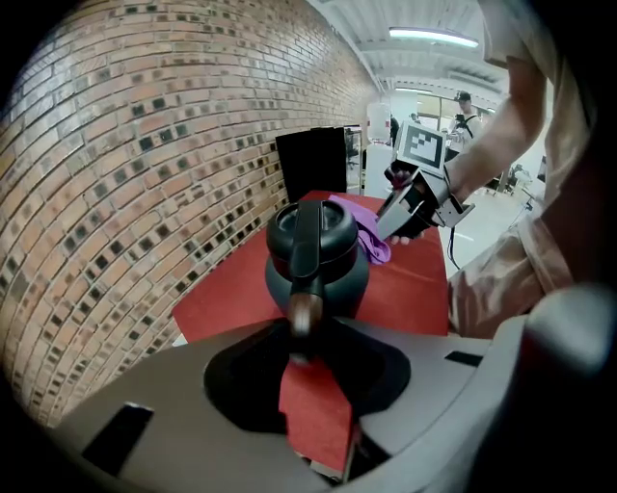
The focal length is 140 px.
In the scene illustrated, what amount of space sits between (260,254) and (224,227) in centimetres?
35.0

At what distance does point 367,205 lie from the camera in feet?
1.895

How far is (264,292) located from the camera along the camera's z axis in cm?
33.5

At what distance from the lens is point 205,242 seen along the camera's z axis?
58.8cm

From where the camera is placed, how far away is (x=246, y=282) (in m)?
0.362

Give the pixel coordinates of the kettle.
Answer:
[315, 257]

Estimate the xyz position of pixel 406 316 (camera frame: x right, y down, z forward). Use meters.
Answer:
(0.207, 0.151, 0.237)

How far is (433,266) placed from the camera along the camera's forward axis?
307mm

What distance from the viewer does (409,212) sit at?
0.573 ft

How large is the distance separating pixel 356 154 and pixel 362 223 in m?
0.794

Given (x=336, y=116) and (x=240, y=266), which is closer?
(x=240, y=266)

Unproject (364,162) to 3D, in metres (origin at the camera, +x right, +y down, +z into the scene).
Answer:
(0.731, -0.942, 1.527)

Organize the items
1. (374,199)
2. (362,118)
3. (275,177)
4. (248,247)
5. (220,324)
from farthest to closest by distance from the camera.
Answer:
1. (362,118)
2. (275,177)
3. (374,199)
4. (248,247)
5. (220,324)

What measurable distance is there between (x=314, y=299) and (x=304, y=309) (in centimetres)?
1.0

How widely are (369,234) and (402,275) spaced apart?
20.6 cm

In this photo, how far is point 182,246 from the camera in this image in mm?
501

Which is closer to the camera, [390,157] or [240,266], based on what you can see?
[240,266]

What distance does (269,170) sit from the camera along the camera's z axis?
799mm
